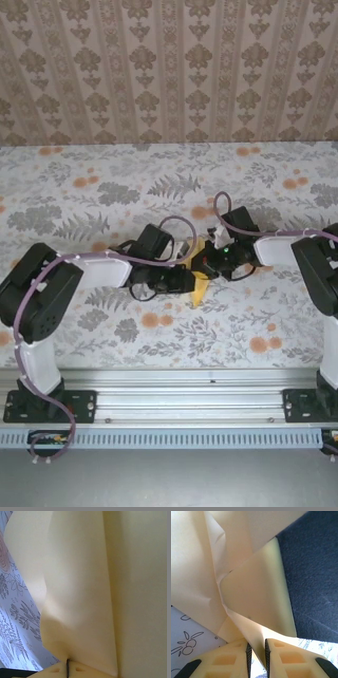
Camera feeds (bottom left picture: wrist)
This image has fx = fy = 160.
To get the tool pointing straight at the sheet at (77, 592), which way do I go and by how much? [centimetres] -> 0.4 cm right and 4.8 cm up to line up with the sheet at (77, 592).
